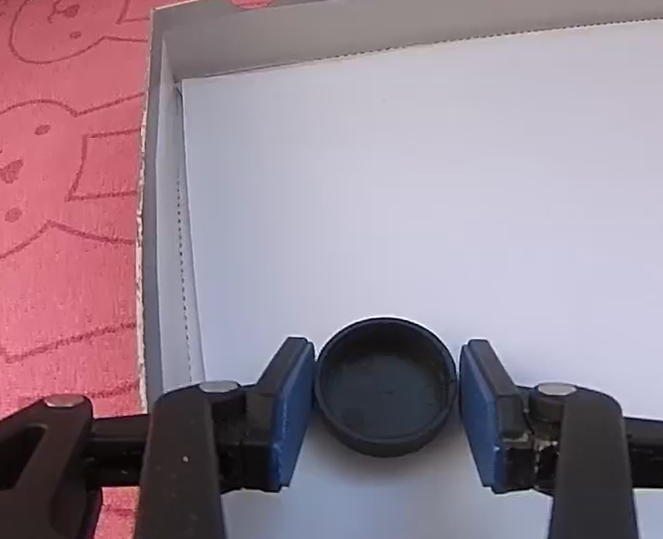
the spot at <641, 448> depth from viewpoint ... 0.095 m.
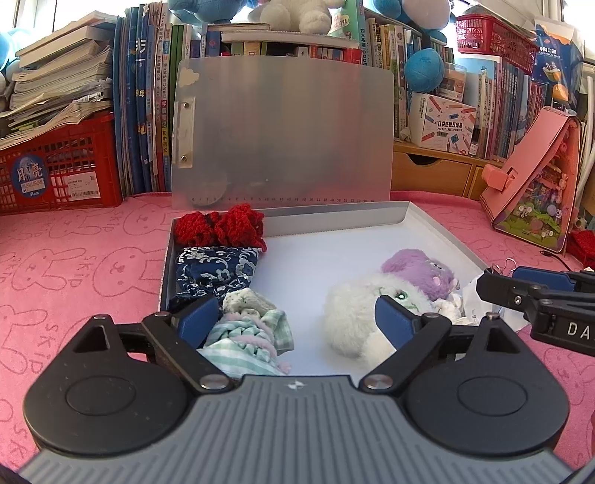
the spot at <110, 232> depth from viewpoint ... 0.293 m.
